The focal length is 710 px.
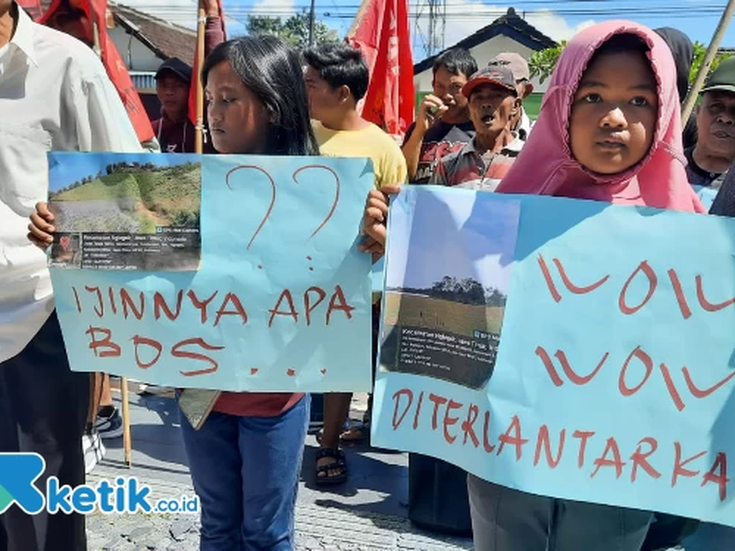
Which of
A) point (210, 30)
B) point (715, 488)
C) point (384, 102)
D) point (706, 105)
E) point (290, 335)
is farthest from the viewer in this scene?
point (384, 102)

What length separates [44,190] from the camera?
6.37 feet

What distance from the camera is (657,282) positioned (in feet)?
4.48

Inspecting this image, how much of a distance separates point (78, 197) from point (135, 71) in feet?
94.4

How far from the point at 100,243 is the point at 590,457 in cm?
123

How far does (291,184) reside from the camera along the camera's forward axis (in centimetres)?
166

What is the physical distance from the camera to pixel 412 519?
2.91m

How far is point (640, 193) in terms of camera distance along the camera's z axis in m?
1.49

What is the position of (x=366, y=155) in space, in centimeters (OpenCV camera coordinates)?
(0, -49, 289)

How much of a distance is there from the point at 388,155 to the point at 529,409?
1.74m

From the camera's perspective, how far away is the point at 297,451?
1952mm

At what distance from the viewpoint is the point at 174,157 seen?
1.70 metres

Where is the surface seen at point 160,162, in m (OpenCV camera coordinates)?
(-0.49, -0.27, 1.71)

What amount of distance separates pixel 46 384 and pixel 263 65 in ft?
3.59

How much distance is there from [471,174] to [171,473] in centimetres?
198

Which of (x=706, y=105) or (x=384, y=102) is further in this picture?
(x=384, y=102)

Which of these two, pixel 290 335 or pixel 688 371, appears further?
pixel 290 335

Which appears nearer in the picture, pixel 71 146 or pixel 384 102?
pixel 71 146

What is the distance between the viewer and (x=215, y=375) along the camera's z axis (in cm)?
175

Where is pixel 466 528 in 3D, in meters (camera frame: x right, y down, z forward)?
(0.39, 1.00, 2.80)

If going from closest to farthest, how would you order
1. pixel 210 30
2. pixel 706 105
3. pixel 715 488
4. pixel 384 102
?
pixel 715 488
pixel 706 105
pixel 210 30
pixel 384 102

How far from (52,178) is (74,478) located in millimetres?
975

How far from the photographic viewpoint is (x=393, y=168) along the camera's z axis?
2.92 meters
